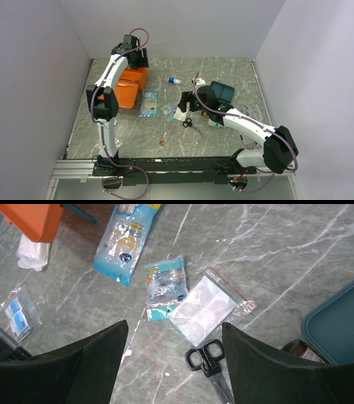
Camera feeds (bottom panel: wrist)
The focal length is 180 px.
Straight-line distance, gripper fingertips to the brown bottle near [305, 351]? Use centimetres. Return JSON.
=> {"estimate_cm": 15.7}
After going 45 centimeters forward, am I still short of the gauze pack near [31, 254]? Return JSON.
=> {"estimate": false}
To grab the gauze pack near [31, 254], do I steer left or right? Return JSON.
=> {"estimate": "left"}
